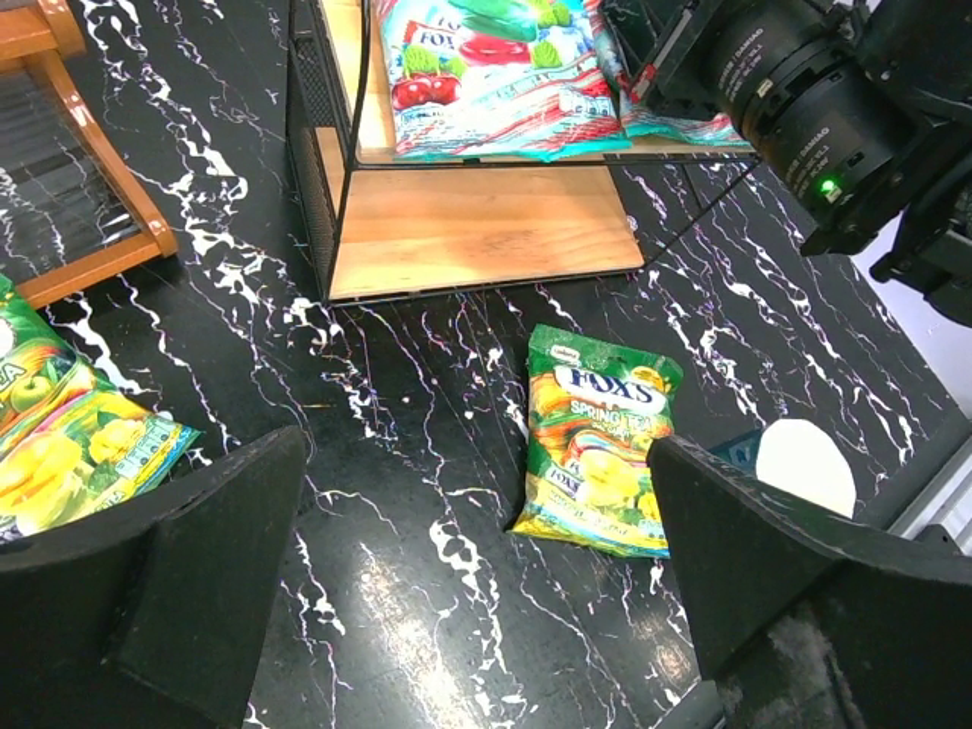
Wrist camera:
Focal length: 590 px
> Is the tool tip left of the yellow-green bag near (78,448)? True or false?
False.
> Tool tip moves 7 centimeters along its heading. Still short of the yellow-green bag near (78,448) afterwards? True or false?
True.
